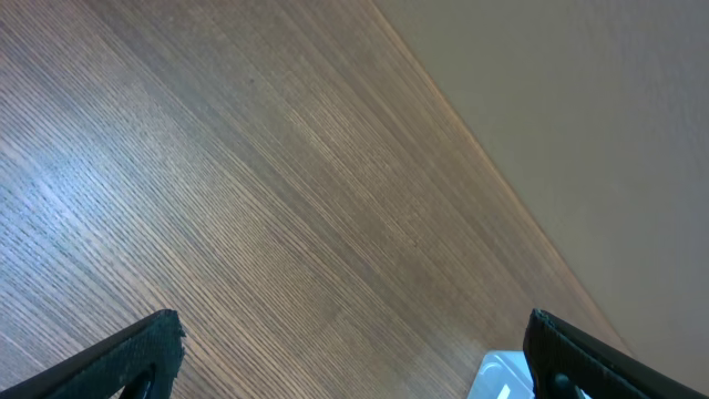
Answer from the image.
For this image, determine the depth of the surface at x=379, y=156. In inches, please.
14.4
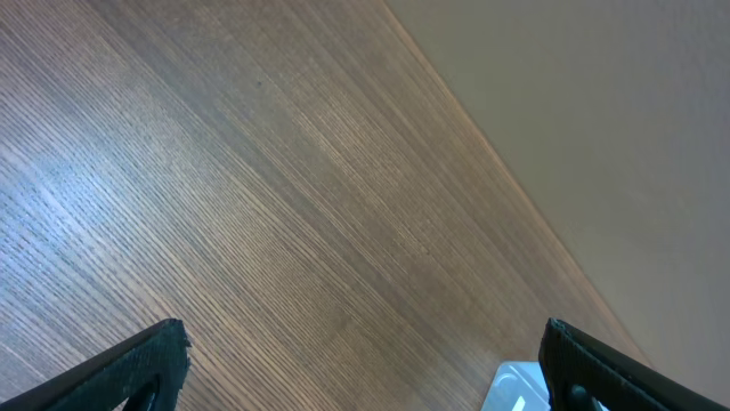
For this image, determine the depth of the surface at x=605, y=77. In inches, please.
13.7
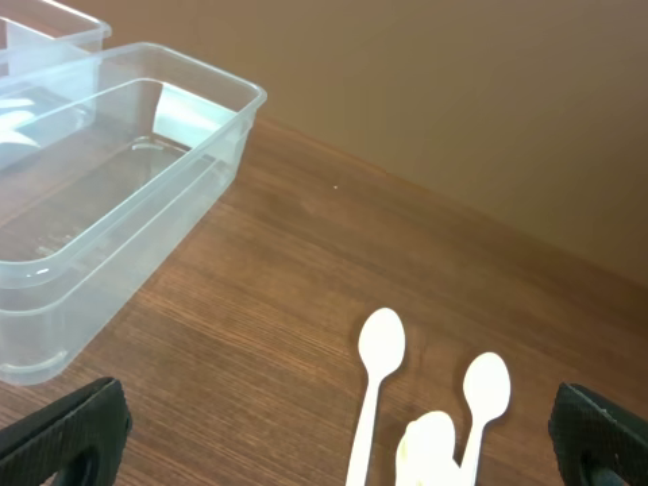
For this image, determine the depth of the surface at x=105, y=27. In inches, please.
16.1
